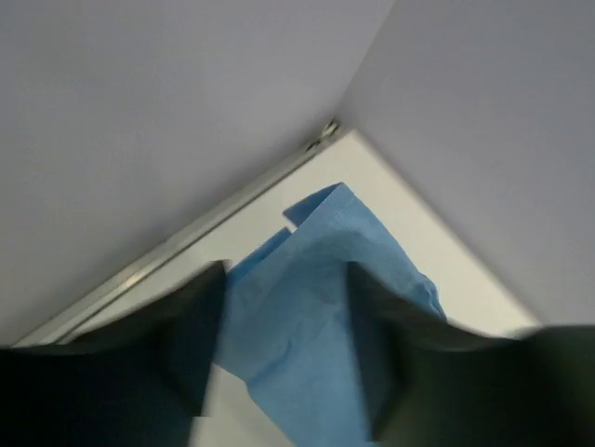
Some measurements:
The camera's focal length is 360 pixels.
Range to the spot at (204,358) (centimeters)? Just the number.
11.5

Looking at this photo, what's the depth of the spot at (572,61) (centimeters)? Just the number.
33.2

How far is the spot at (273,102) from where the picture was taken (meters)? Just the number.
0.394

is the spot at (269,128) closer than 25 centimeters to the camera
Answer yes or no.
No.

